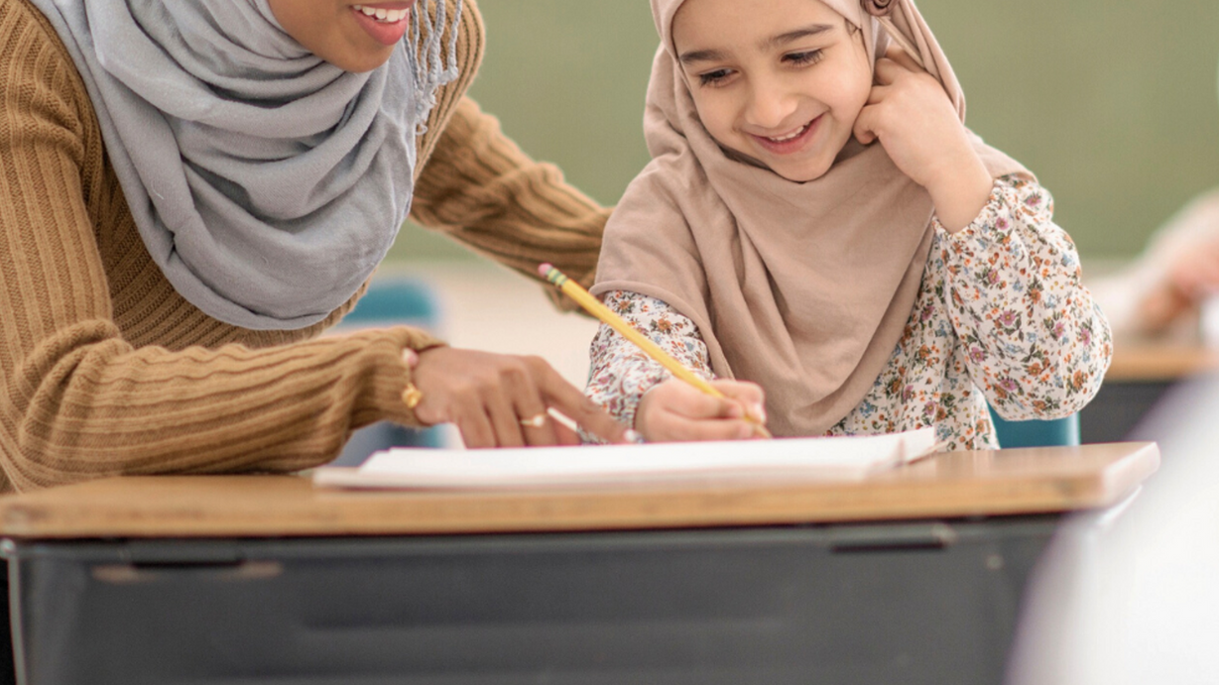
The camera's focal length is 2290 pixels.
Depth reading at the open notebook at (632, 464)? About 115 cm from the camera.
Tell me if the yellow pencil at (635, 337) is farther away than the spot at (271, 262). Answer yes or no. no
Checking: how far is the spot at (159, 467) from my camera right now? Looks like 126 cm.
